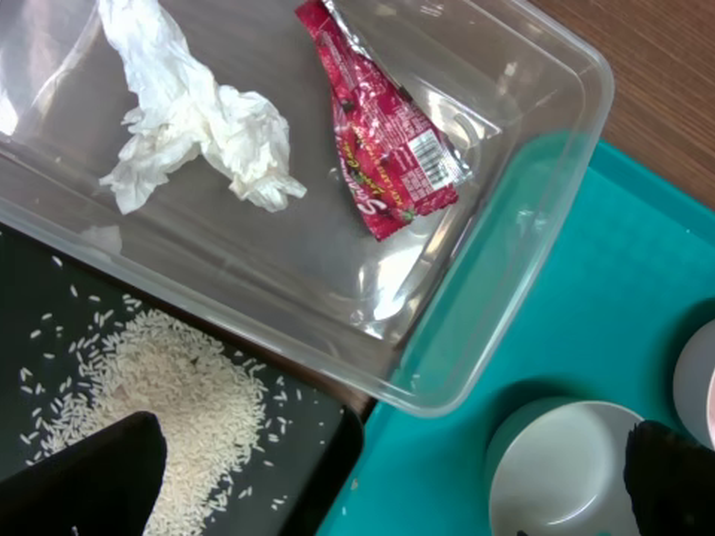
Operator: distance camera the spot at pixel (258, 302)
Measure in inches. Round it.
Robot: 12 in
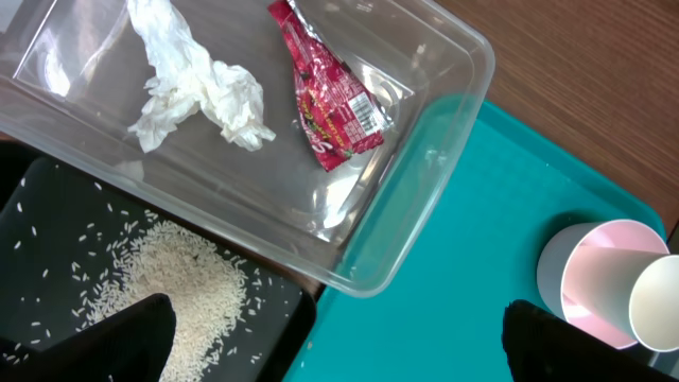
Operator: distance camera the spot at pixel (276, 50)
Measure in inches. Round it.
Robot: 12 in
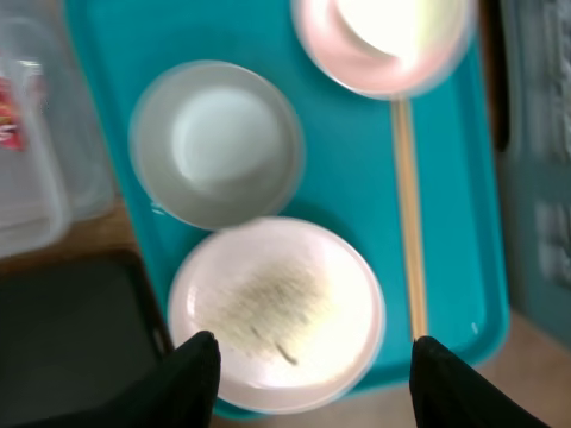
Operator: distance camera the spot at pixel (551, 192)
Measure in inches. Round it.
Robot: 10 in
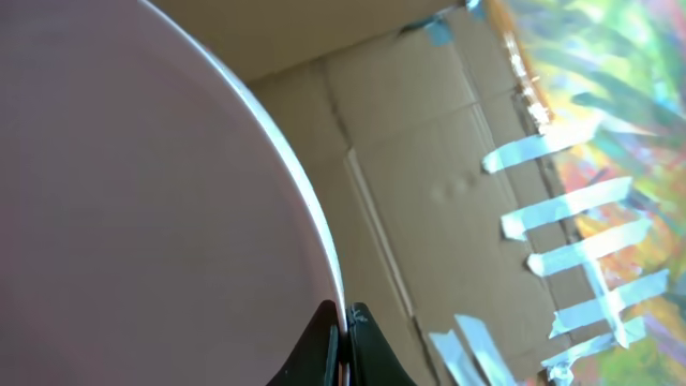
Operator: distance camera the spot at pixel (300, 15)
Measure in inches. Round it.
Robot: 23 in
